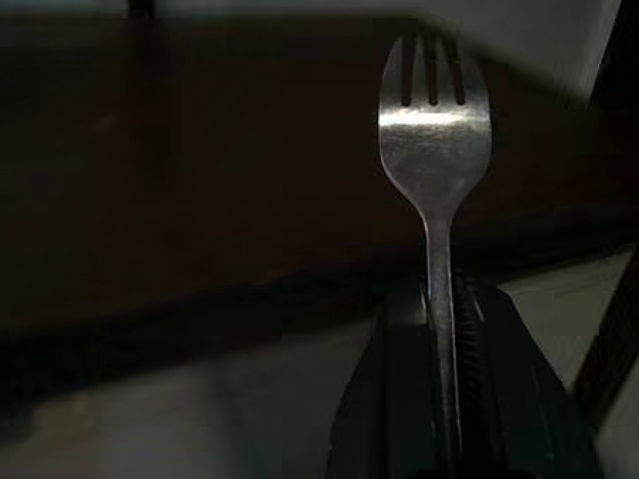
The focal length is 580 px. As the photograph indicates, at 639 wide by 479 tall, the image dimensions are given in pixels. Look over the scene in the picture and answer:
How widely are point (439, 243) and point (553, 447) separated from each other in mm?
46

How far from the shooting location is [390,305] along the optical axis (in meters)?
0.094

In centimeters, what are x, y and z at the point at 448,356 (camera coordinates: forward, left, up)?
(8.5, -1.9, -1.7)

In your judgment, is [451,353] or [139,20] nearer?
[451,353]

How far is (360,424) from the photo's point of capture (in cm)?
7.2

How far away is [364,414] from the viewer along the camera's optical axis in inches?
2.88

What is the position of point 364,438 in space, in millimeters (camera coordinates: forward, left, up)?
(70, -6, -24)

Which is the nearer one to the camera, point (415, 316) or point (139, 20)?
point (415, 316)

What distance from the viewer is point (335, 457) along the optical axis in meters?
0.072

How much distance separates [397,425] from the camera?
69 millimetres

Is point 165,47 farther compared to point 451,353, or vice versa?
point 165,47

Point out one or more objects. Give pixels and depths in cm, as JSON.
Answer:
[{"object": "fork", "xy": [435, 136], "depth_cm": 11.7}]

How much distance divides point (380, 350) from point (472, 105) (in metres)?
0.062

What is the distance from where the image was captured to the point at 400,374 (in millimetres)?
77

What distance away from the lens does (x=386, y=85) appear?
5.35 inches

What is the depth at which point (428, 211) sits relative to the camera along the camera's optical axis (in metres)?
0.111

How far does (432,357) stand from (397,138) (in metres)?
0.056
